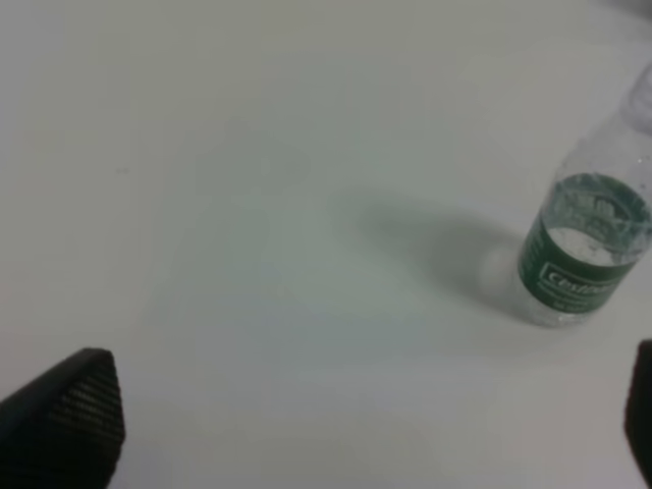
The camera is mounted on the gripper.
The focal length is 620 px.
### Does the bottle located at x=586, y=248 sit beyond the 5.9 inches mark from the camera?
Yes

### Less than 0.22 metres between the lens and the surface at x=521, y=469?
No

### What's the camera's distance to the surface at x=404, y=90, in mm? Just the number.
537

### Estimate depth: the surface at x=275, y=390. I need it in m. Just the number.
0.367

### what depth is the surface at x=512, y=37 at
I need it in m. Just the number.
0.580

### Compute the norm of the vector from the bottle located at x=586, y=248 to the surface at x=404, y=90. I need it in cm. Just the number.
26.3

